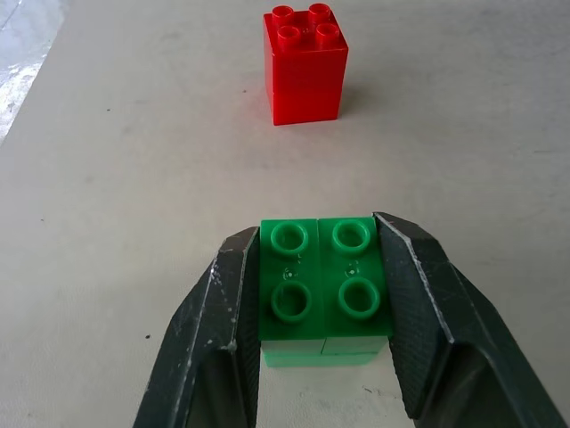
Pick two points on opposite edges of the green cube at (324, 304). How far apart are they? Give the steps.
Real span ≈ 3.8 cm
Edge pixels: (322, 218), (326, 365)
Apparent span = √((326 - 322)² + (365 - 218)²) = 147 px
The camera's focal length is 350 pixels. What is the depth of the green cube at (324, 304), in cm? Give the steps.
Distance from the camera = focal length × real span / apparent span = 350 × 3.8 / 147 = 9.0 cm
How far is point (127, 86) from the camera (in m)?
0.180
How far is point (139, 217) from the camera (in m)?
0.137
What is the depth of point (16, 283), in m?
0.123
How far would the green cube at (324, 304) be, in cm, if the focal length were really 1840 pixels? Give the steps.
Distance from the camera = focal length × real span / apparent span = 1840 × 3.8 / 147 = 47.6 cm
